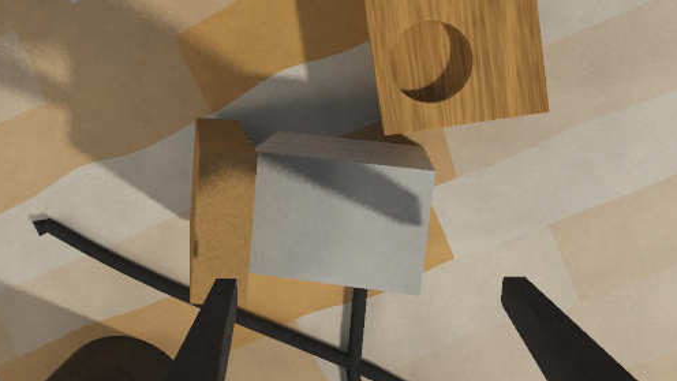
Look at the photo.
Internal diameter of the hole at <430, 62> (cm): 2.9 cm
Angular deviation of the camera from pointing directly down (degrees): 14°
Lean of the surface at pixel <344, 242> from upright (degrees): 90°
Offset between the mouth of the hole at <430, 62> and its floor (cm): 0.8 cm
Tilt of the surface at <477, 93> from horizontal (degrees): 0°
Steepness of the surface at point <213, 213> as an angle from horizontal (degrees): 18°
